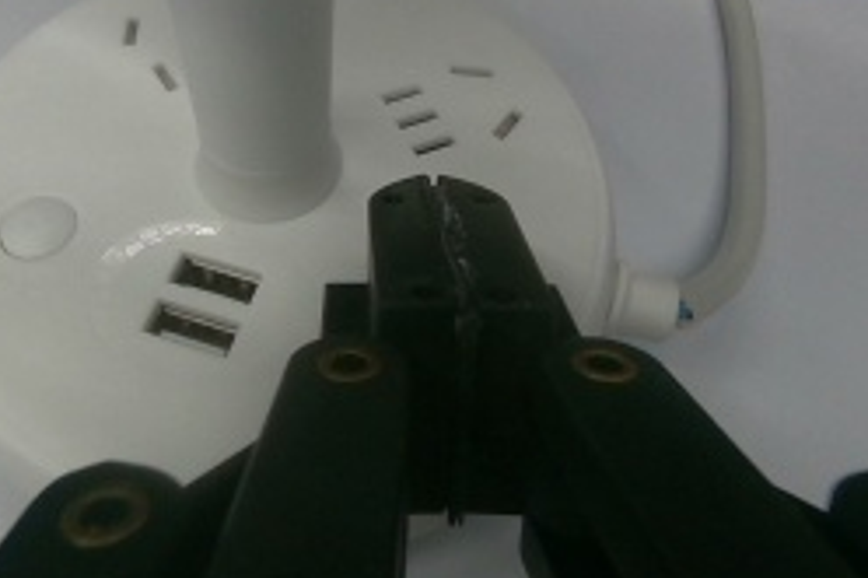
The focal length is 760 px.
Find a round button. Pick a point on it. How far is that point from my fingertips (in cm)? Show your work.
Where the fingertips would meet: at (416, 250), depth ≈ 11.2 cm
Round button: at (36, 225), depth ≈ 12.2 cm
Forward = object depth - fingertip depth = 12.2 - 11.2 = 1.0 cm
Right of the fingertips ≈ -6.0 cm
Down from the fingertips ≈ -0.3 cm
Straight-line distance = √(forward² + right² + down²) = √(1.0² + (-6.0)² + (-0.3)²) = 6.1 cm
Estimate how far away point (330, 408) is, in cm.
6.7
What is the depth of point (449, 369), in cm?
7.9
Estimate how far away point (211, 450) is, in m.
0.10
